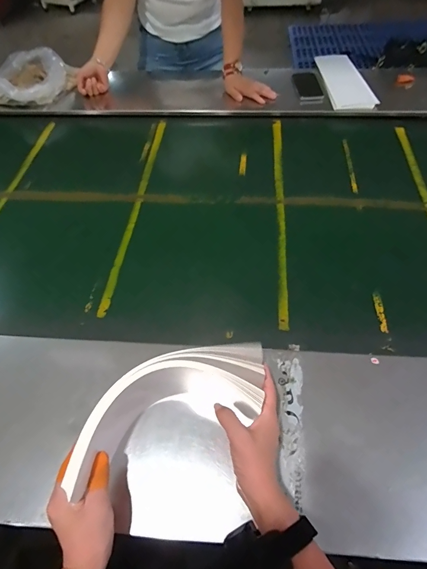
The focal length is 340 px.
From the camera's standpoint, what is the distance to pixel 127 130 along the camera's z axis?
1.081 m

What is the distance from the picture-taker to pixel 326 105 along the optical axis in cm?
102.8

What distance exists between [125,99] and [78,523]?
54.78 inches

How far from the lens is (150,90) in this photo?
1.336 metres

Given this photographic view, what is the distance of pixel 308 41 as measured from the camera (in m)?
1.665

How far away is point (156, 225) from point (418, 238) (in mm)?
620

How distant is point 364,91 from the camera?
1.041 metres

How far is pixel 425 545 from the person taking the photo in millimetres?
424

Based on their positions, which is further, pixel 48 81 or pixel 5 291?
pixel 48 81

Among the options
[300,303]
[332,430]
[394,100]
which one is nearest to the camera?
[332,430]

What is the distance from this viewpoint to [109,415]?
42.7 centimetres

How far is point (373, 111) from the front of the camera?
3.297 ft

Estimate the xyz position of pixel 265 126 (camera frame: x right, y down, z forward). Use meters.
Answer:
(0.159, -0.484, 1.052)

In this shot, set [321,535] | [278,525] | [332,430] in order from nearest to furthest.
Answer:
[278,525]
[321,535]
[332,430]

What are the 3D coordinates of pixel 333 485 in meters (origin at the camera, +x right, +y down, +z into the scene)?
(0.164, 0.275, 0.469)

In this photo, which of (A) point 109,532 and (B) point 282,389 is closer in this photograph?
(A) point 109,532

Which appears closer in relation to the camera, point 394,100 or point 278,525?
point 278,525

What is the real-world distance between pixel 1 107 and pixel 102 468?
1184 mm

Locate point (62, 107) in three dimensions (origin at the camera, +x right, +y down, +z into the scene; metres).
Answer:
(-0.504, -0.590, 1.147)

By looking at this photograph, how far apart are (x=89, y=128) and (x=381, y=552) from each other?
120.5 centimetres

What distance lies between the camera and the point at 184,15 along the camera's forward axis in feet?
3.736

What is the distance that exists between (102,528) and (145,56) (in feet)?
4.682

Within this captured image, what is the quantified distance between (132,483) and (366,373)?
392 mm
